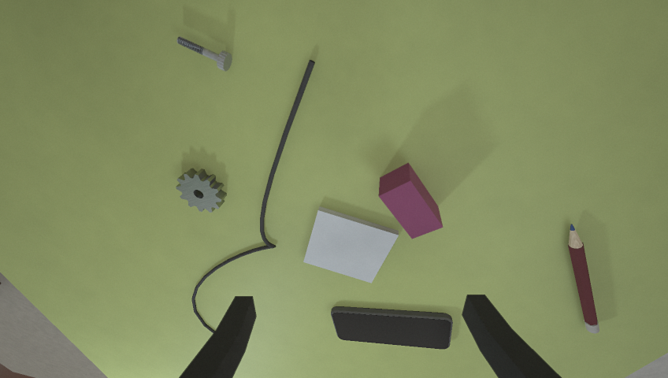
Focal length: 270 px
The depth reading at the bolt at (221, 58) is 17.4cm.
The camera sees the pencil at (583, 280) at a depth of 22.9cm.
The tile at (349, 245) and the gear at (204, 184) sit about 14.5cm from each other.
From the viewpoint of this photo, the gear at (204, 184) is 24.1cm away.
